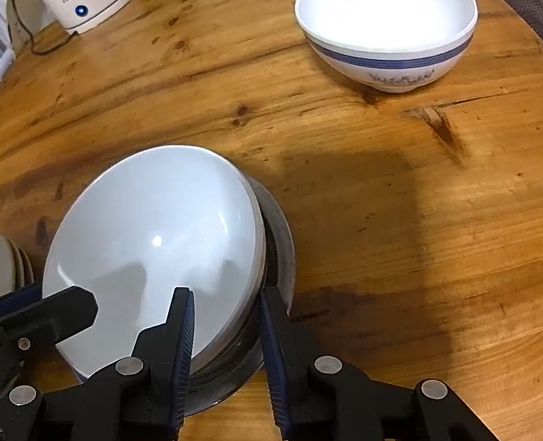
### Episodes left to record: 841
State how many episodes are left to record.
841 episodes

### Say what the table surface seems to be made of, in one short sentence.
The table surface seems to be made of wood.

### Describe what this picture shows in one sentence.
Black gripper fingers are at a white bowl tilted inside a metal dish on a wooden table, with another white bowl with a blue band near the top right.

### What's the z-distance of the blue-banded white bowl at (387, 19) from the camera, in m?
about 0.208 m

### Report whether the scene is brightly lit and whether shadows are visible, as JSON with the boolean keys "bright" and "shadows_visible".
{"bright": true, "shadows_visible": true}

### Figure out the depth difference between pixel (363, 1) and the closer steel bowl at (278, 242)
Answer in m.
about 0.058 m

